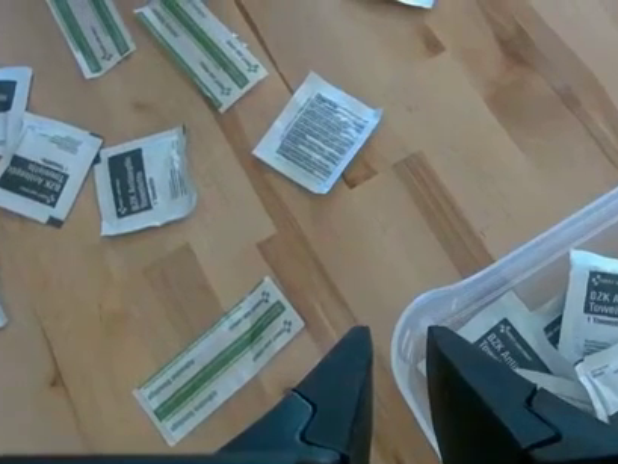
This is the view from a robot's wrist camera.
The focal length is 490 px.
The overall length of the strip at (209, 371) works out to 8.6 cm.
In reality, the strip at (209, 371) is 3.2 cm wide.
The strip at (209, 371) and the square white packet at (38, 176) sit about 14.7 cm from each other.
